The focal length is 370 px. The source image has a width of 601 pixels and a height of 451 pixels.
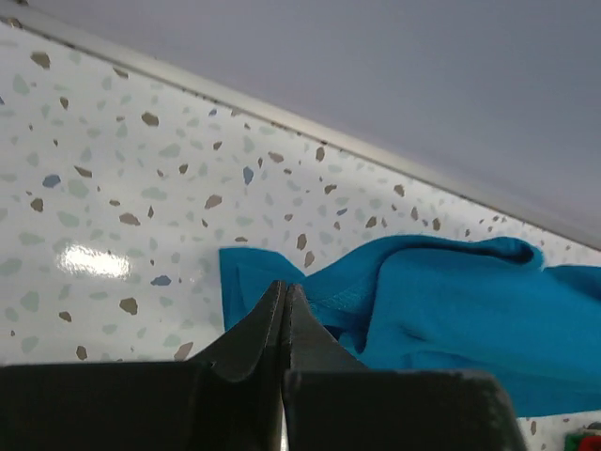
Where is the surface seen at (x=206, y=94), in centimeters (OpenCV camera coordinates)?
(-12.2, -16.2, 44.2)

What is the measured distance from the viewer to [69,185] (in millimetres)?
366

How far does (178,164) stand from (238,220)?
0.297 feet

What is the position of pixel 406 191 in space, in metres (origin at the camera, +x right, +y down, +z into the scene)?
(0.143, -0.054, 0.525)

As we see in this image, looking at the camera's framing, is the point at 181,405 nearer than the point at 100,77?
Yes

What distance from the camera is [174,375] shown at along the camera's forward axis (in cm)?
3.3

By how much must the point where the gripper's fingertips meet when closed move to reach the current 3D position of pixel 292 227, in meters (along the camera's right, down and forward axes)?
(-0.009, -0.025, 0.303)

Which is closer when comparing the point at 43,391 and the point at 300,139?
the point at 43,391

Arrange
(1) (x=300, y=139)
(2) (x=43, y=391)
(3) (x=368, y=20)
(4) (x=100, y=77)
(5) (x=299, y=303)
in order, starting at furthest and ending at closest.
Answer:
1. (1) (x=300, y=139)
2. (4) (x=100, y=77)
3. (3) (x=368, y=20)
4. (5) (x=299, y=303)
5. (2) (x=43, y=391)

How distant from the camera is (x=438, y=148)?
510 mm

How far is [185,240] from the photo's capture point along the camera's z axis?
40.1cm

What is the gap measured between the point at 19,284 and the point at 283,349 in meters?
0.367

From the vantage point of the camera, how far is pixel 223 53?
0.403m

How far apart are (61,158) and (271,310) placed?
0.364 m

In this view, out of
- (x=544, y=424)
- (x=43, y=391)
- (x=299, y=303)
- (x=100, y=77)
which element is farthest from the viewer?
(x=544, y=424)

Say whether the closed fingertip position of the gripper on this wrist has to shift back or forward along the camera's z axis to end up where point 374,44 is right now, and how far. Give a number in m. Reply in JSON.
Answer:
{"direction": "forward", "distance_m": 0.199}

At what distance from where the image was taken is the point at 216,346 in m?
0.083

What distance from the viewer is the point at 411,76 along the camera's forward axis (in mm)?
380

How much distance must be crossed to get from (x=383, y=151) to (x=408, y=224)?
11.0 centimetres

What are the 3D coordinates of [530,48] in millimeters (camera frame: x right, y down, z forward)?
(196, -158, 317)

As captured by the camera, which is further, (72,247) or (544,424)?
(544,424)

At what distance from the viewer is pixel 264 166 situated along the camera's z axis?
17.68 inches

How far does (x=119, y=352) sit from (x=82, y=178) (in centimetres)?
18.1

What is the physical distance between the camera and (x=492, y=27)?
0.304m

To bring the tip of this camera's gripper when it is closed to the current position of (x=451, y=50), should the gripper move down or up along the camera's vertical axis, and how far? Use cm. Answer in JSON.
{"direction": "up", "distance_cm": 18.9}

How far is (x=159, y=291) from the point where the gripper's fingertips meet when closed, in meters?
0.281

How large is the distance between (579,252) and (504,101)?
42.9 centimetres
